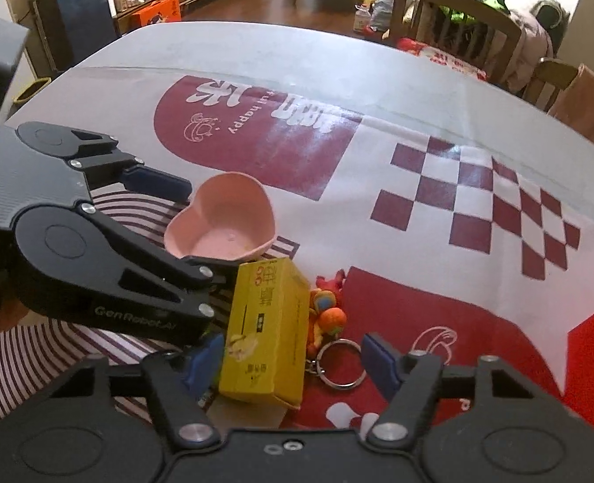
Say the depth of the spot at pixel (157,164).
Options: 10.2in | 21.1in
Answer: 10.2in
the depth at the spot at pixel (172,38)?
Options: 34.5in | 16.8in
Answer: 16.8in
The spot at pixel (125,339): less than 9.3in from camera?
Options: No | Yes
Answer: Yes
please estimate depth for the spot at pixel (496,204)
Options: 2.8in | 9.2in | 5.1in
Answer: 9.2in
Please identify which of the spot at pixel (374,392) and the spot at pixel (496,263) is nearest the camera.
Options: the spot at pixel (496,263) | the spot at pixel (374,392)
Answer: the spot at pixel (374,392)
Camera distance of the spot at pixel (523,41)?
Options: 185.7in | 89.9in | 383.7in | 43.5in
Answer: 43.5in
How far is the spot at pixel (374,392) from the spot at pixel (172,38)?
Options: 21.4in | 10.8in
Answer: 21.4in
